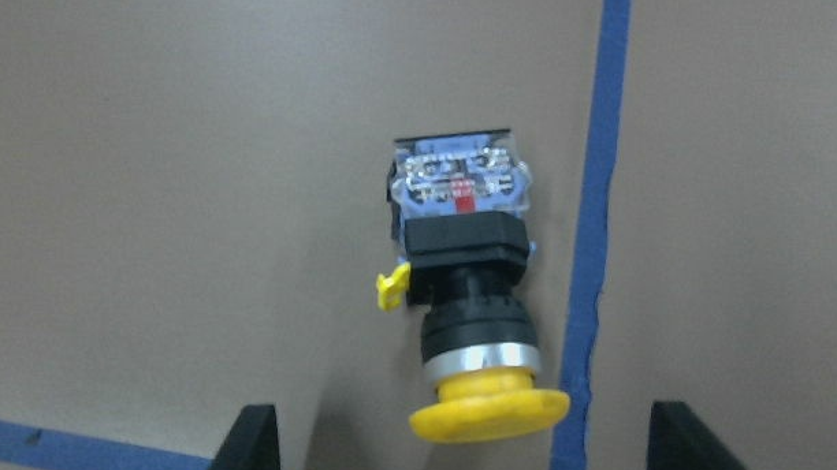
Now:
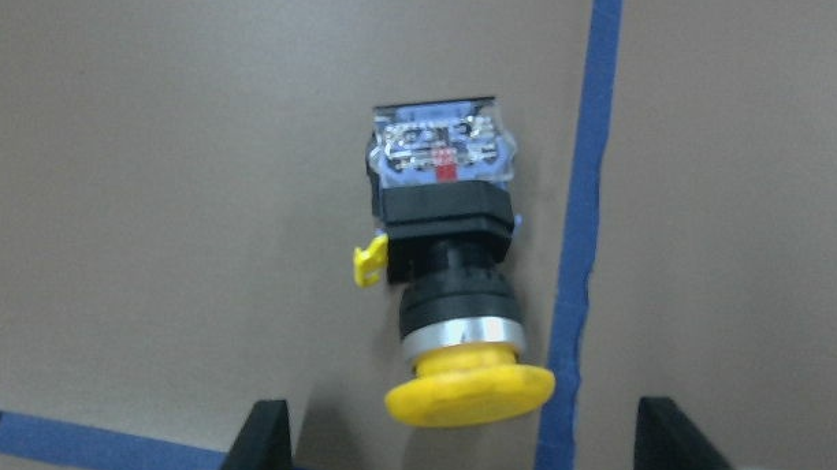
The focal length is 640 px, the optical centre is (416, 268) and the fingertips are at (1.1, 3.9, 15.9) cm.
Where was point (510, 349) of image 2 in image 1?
[528, 372]
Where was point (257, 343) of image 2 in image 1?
[282, 362]
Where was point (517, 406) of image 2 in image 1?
[535, 425]
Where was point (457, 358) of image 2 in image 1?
[479, 382]
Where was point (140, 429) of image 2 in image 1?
[174, 446]
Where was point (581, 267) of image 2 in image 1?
[591, 287]
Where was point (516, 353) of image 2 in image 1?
[533, 375]
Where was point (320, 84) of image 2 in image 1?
[338, 110]
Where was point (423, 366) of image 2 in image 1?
[445, 389]
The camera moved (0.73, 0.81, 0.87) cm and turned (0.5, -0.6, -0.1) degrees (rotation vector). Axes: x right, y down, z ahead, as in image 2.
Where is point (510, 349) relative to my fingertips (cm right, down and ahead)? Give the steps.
Match in image 1: (528, 372)
Lens distortion: small
Corrected for the turn = (528, 372) rotated by (-0.5, 0.6, 0.1) degrees = (535, 378)
Shift in y = 378 − 349 = 29 px
Pixels from centre = 378 − 268 = 110 px
Depth = (focal length × move down − pixels from centre × move ahead) / shift = (640 × 0.81 − 110 × 0.87) / 29 = (518.4 − 95.7) / 29 = 422.7 / 29 = 14.6 cm
Right of the camera = (x − centre x) × depth / focal length = (510 − 416) × 14.6 / 640 = 2.1 cm
Down from the camera = (y − centre y) × depth / focal length = (349 − 268) × 14.6 / 640 = 1.8 cm
Offset = (right, down, depth) − fingertips = (2.1, 1.8, 14.6) − (1.1, 3.9, 15.9) = (1.0, -2.1, -1.3) cm
Between the fingers? no
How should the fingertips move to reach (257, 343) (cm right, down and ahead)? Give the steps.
Match in image 1: (282, 362)
Lens distortion: small
Corrected for the turn = (282, 362) rotated by (-0.5, 0.6, 0.1) degrees = (289, 367)
Shift in x = 289 − 257 = 32 px
Pixels from centre = 289 − 416 = -127 px
Depth = (focal length × move right − pixels from centre × move ahead) / shift = (640 × 0.73 − (-127) × 0.87) / 32 = (467.2 − (-110.49)) / 32 = 577.69 / 32 = 18.1 cm
Right of the camera = (x − centre x) × depth / focal length = (257 − 416) × 18.1 / 640 = -4.5 cm
Down from the camera = (y − centre y) × depth / focal length = (343 − 268) × 18.1 / 640 = 2.1 cm
Offset = (right, down, depth) − fingertips = (-4.5, 2.1, 18.1) − (1.1, 3.9, 15.9) = (-5.6, -1.8, 2.2) cm
Between the fingers? no
